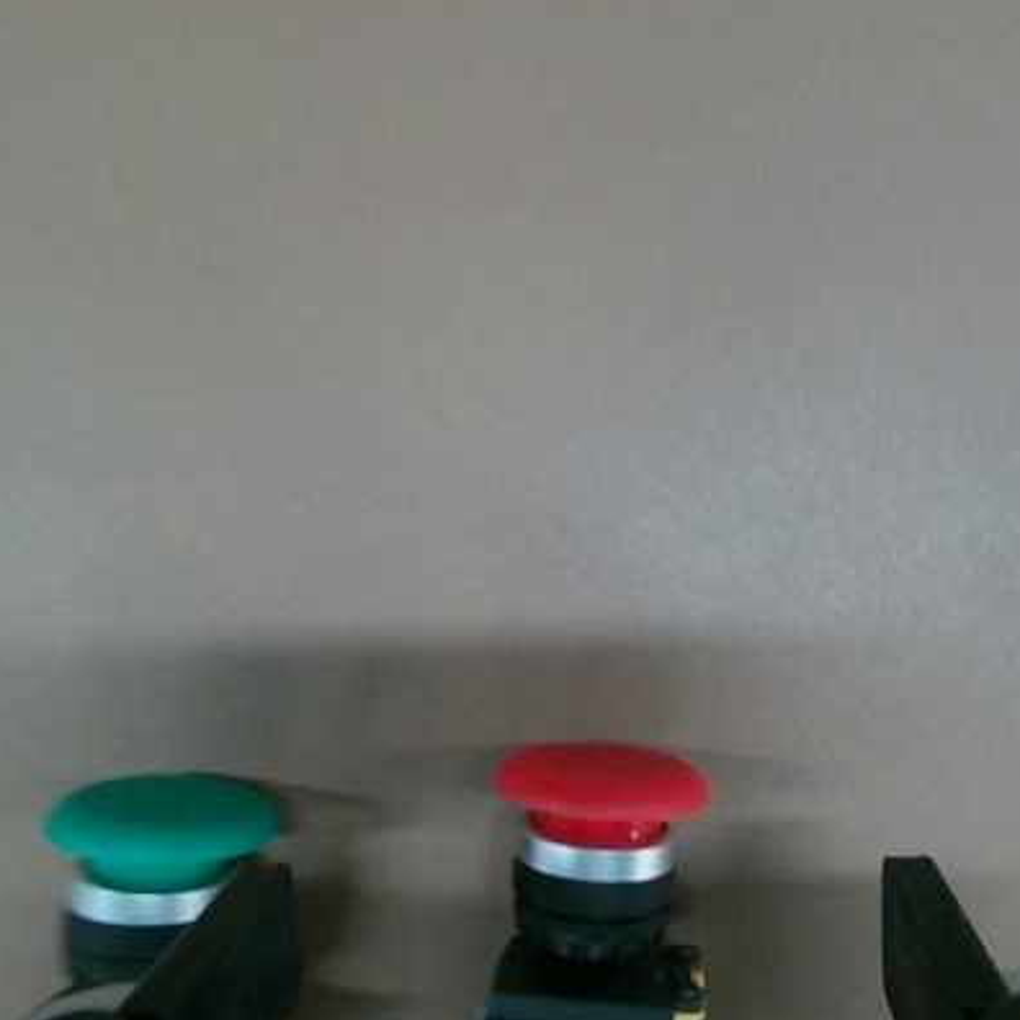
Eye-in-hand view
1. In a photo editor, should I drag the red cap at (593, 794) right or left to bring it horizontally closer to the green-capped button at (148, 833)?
Left.
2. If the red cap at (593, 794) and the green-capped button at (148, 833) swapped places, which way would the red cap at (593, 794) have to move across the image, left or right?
Left.
